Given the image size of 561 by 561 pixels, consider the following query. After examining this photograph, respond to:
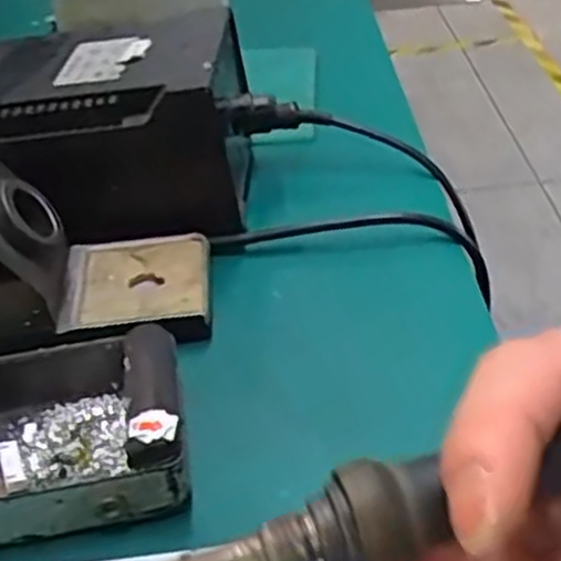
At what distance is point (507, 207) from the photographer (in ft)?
5.852

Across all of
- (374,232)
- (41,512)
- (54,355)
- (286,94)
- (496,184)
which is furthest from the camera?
(496,184)

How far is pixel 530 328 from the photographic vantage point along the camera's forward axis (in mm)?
1419

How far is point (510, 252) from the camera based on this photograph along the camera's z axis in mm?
1625

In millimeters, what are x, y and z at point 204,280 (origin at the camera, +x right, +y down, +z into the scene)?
(-37, 0, 411)

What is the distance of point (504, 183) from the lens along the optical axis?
1875 mm

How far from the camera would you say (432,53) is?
2.310m

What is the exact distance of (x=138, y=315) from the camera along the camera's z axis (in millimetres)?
390

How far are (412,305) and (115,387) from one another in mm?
161

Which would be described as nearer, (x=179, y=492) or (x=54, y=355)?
(x=179, y=492)

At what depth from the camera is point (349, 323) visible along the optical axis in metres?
0.428

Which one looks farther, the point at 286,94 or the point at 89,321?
the point at 286,94

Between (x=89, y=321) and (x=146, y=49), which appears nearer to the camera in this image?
(x=89, y=321)

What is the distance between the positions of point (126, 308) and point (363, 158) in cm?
18.3

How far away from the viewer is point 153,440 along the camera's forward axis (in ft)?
0.968

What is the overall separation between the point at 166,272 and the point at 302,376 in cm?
8.5

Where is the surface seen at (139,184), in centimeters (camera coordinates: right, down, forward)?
(-7.0, -4.8, 42.8)

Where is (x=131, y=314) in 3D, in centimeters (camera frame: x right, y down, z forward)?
(-6.8, 1.6, 39.0)

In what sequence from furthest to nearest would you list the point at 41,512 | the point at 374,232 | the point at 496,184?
the point at 496,184 > the point at 374,232 > the point at 41,512

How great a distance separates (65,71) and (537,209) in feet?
4.795

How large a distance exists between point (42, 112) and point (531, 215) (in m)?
1.473

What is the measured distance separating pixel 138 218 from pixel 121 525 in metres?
0.177

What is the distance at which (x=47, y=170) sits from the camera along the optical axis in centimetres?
42.5
